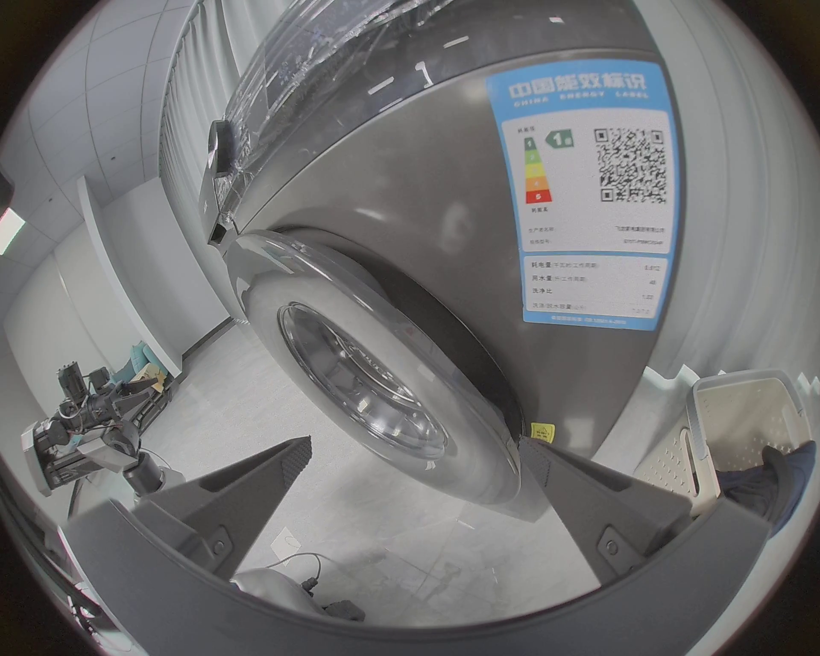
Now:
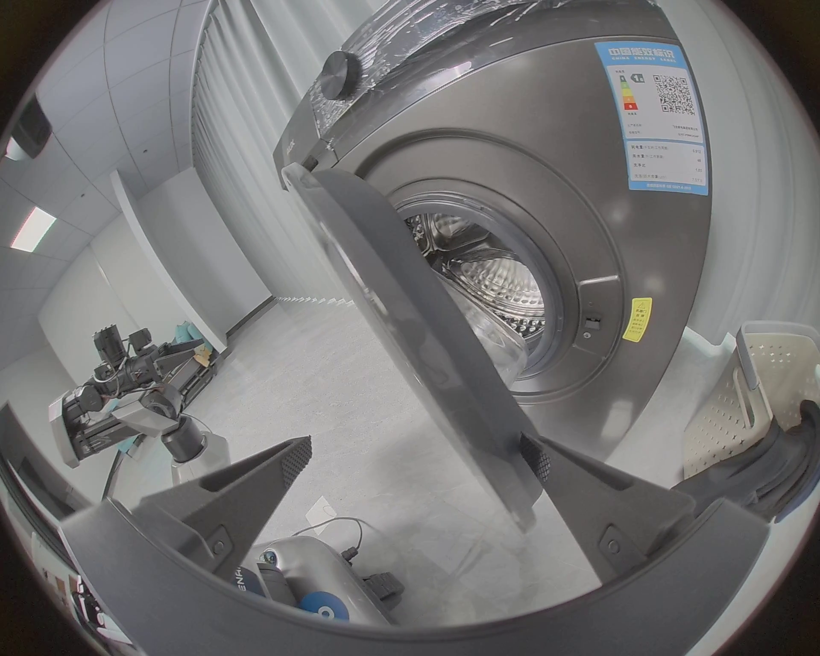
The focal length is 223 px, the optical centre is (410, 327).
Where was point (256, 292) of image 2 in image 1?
[213, 313]
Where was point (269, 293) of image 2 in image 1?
[227, 314]
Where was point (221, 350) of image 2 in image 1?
[175, 374]
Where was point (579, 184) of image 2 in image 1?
[456, 310]
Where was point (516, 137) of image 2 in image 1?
[377, 245]
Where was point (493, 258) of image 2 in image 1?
hidden
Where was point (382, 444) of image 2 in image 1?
[328, 488]
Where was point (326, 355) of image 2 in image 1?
[278, 389]
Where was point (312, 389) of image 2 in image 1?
[262, 425]
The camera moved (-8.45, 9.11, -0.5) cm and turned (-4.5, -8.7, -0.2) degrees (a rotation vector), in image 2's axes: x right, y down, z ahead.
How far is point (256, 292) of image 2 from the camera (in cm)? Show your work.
Match in image 1: (213, 313)
Lens distortion: too large to triangulate
Depth ≈ 294.2 cm
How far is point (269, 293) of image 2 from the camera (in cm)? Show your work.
Match in image 1: (227, 314)
Lens distortion: too large to triangulate
Depth ≈ 309.4 cm
